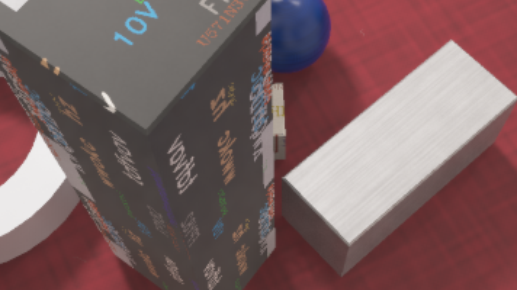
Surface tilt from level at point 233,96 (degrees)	90
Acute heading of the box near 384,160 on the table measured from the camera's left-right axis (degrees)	41
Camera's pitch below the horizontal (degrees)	64
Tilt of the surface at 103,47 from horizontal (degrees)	0
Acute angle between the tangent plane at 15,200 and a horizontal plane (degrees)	0
